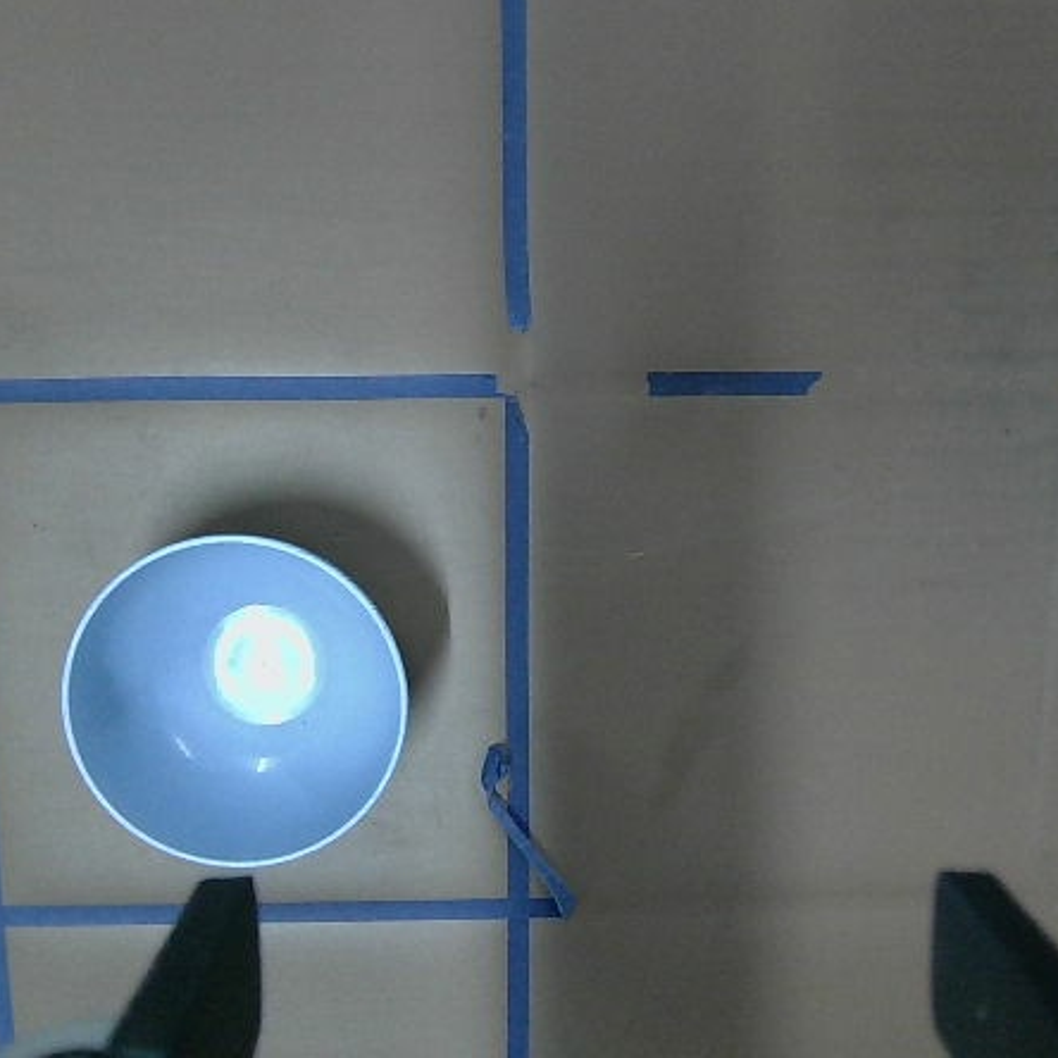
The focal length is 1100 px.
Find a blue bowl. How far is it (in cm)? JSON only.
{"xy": [232, 699], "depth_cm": 48.1}
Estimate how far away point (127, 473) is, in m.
0.47
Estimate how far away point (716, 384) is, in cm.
46.6
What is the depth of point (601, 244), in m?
0.46
